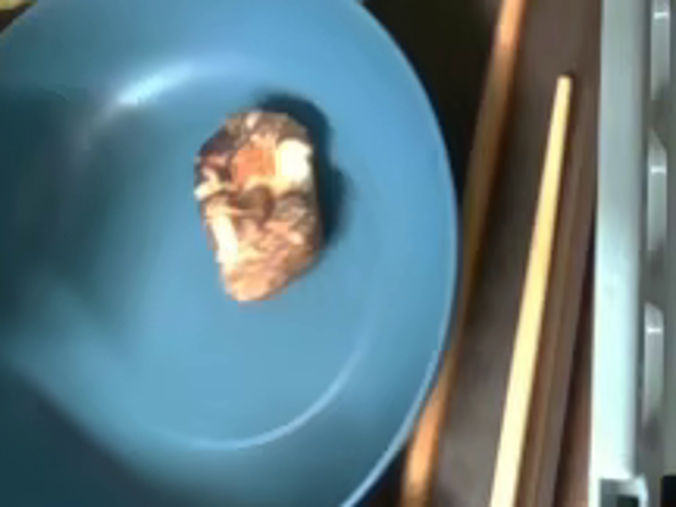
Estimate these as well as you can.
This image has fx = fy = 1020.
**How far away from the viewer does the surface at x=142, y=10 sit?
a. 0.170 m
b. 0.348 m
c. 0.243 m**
b.

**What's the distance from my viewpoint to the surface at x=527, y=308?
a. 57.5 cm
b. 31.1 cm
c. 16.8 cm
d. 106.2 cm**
b.

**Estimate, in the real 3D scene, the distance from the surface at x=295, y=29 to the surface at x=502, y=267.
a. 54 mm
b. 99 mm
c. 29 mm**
b.

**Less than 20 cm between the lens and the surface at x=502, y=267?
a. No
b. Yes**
a.

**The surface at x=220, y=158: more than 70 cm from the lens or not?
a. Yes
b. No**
b.

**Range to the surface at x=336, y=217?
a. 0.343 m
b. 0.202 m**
a.

